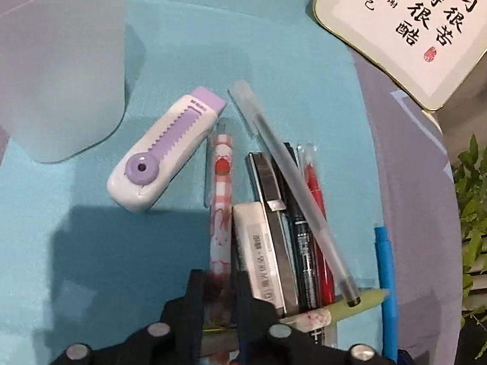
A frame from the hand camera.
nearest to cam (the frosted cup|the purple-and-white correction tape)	frosted cup
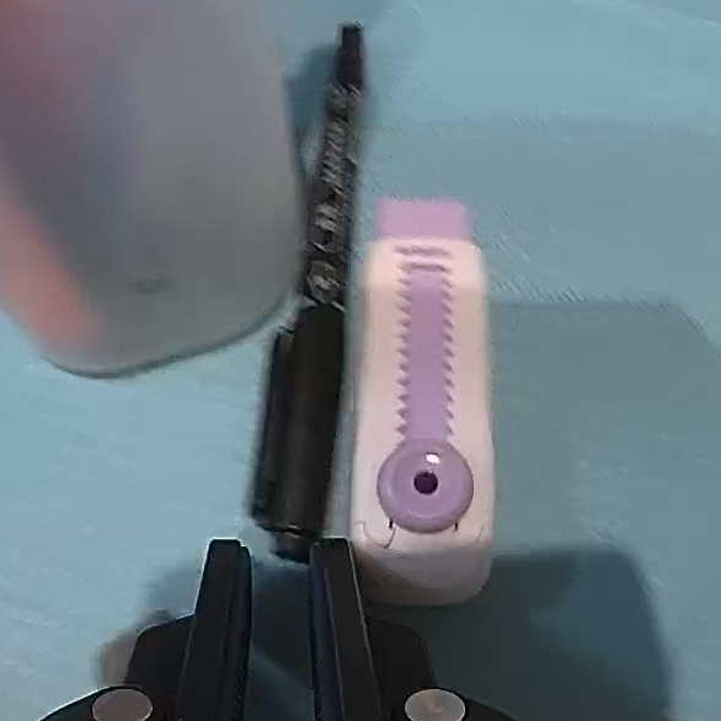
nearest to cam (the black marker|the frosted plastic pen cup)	frosted plastic pen cup
